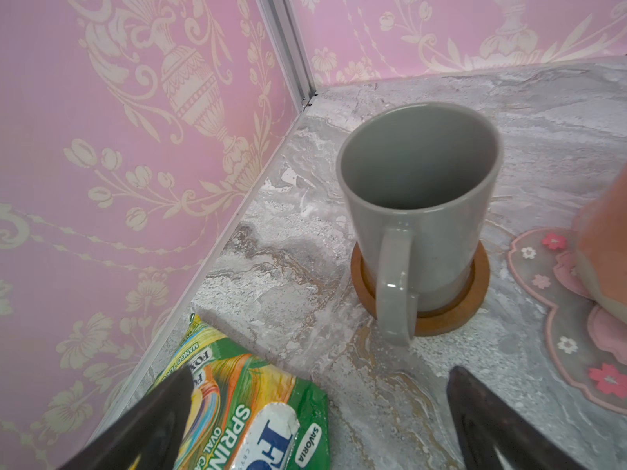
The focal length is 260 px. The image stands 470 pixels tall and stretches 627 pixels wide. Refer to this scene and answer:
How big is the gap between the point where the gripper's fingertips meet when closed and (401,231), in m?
0.070

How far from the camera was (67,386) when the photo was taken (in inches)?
10.54

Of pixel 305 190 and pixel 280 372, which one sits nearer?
pixel 280 372

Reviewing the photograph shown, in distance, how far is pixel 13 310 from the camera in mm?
227

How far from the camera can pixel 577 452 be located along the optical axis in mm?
142

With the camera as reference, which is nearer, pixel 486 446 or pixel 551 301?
pixel 486 446

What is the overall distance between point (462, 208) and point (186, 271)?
350 millimetres

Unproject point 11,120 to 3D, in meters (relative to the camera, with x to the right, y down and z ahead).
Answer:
(-0.235, -0.084, 0.210)

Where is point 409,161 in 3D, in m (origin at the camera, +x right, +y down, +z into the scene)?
(0.066, -0.047, 0.178)

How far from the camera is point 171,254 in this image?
34.1cm

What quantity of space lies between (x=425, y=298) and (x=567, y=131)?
0.236 m

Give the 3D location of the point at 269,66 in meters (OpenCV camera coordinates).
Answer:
(-0.074, -0.265, 0.442)

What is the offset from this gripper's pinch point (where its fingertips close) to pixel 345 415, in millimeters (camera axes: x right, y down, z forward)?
(21, 70, 91)

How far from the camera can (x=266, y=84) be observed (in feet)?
1.448

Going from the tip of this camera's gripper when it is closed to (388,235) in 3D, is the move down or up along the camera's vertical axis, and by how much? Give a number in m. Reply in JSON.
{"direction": "up", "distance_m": 0.049}

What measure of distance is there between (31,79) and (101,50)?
2.49 inches

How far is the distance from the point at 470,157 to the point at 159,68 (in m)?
0.328

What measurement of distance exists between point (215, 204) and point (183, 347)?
20.8 centimetres

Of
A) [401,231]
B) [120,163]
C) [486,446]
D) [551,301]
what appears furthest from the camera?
[120,163]

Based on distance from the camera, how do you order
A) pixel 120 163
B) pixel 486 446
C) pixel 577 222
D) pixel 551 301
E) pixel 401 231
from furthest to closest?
pixel 120 163 → pixel 577 222 → pixel 551 301 → pixel 401 231 → pixel 486 446

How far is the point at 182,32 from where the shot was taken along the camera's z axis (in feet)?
1.022

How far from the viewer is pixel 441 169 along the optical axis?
17.1 cm

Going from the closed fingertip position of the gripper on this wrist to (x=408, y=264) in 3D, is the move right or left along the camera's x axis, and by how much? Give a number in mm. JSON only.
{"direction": "right", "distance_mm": 41}

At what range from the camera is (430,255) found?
13.8 cm

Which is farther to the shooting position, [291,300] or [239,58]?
[239,58]

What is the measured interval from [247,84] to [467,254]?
15.42 inches

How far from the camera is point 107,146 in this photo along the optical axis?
266 mm
